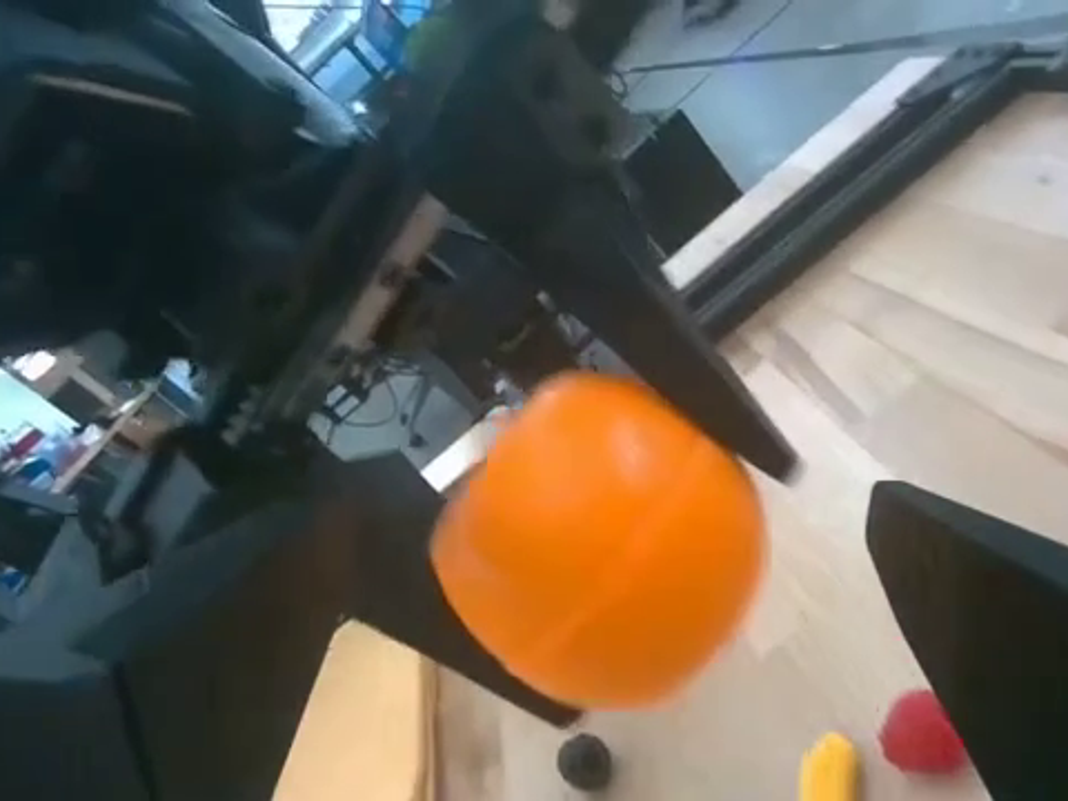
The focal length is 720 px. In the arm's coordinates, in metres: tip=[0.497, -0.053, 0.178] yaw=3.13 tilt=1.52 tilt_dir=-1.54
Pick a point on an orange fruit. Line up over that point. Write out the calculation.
Orange fruit: pixel (604, 535)
Going straight down, the gripper lands at: (625, 515)
Gap right in the picture ≈ -0.003 m
Gap up in the picture ≈ -0.004 m
Picture right, in the arm's axes = (cos(yaw), sin(yaw)) = (cos(3.13), sin(3.13)) = (-1.000, 0.012)
Picture up, in the arm's axes = (-sin(yaw), cos(yaw)) = (-0.012, -1.000)
Move = gap right × picture right + gap up × picture up = -0.003 × (-1.000, 0.012) + (-0.004) × (-0.012, -1.000) = (0.003, 0.004) m
New position = tip + move = (0.497, -0.053) + (0.003, 0.004) = (0.500, -0.049) m
Distance to move = √(0.003² + 0.004²) = 0.005 m
Lined up to begin with (within 0.02 m)? 0.005 < 0.02, so yes
